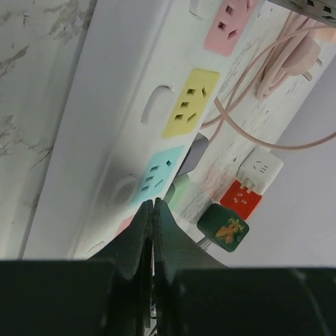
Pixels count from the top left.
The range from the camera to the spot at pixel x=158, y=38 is 9.7 centimetres.
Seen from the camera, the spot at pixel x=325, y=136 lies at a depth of 78.4 centimetres.
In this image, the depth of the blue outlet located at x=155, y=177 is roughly 15.6 centimetres.
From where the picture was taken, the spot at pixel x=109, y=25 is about 10.0 centimetres away.
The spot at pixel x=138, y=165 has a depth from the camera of 13.4 centimetres.
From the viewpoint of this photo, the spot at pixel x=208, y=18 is 11.1 centimetres away.
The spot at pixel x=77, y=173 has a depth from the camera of 12.0 centimetres.
